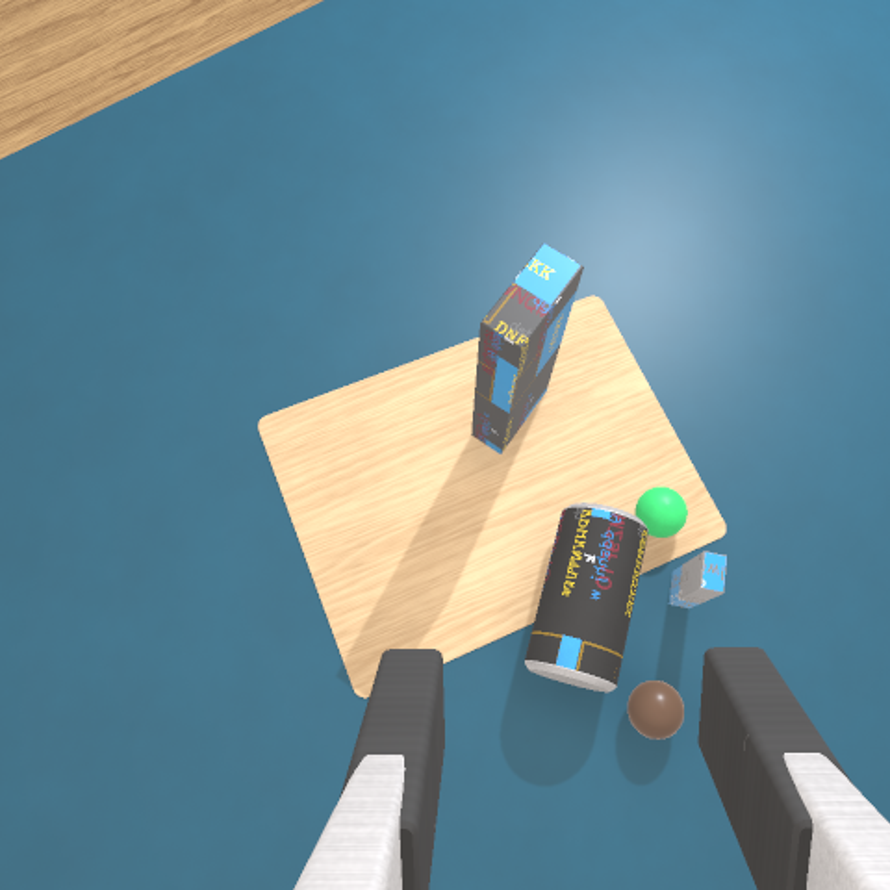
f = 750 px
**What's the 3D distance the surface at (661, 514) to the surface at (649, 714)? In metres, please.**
~0.143 m.

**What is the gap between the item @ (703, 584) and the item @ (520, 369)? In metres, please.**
~0.164 m.

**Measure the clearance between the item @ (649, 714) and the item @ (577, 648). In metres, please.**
~0.016 m.

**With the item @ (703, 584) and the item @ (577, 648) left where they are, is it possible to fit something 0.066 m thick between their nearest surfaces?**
No.

